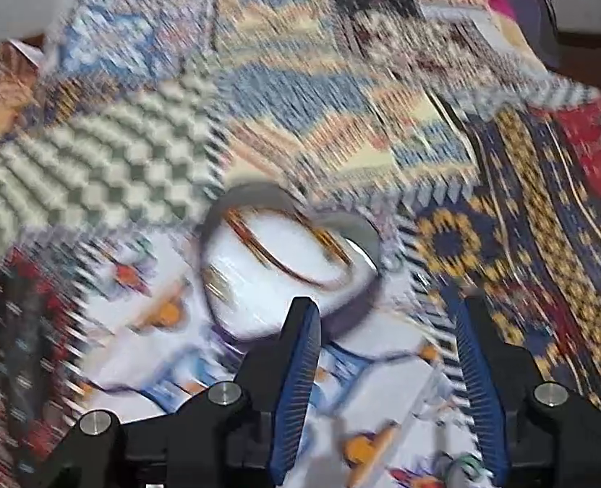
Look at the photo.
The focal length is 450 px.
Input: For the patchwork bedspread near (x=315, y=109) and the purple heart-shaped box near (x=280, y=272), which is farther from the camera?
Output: patchwork bedspread
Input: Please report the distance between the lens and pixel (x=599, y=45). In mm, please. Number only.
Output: 1616
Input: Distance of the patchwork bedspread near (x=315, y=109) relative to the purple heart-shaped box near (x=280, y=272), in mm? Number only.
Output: 132
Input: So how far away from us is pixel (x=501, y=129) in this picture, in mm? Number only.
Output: 294
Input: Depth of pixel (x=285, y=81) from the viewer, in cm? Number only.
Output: 33.6
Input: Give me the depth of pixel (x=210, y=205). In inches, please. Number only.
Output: 9.5
